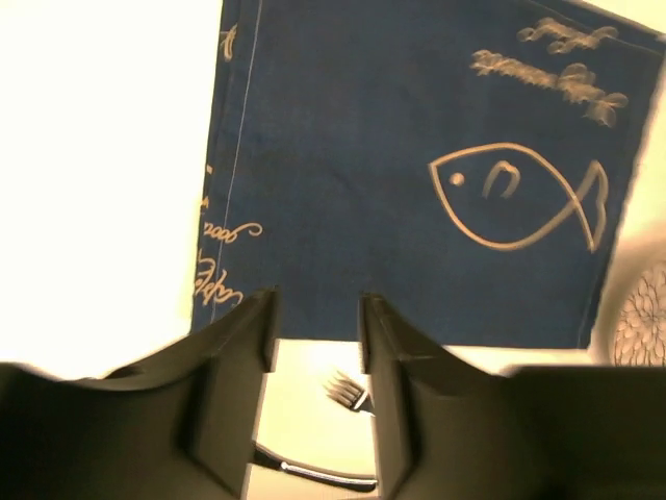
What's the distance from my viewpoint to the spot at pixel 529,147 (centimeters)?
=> 41.8 cm
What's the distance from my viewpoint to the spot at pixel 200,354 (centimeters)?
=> 8.6 cm
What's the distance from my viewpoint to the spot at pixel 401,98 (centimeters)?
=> 36.8 cm
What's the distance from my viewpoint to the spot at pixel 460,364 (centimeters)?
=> 8.4 cm
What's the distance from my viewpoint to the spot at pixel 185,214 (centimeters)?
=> 33.4 cm
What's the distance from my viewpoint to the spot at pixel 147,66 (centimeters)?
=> 30.6 cm
